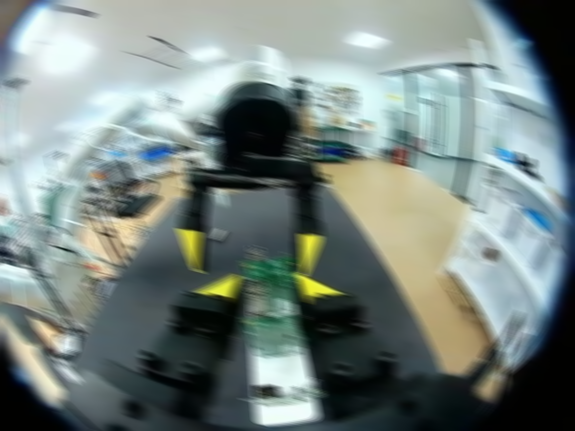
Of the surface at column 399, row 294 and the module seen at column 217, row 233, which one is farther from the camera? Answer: the module seen at column 217, row 233
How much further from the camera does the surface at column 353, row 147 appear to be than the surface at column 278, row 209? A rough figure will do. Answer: 325 centimetres
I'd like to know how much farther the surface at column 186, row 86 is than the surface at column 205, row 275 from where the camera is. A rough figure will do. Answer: 290 centimetres
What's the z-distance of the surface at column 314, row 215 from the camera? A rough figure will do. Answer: 17 centimetres
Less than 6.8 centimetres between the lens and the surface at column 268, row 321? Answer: no
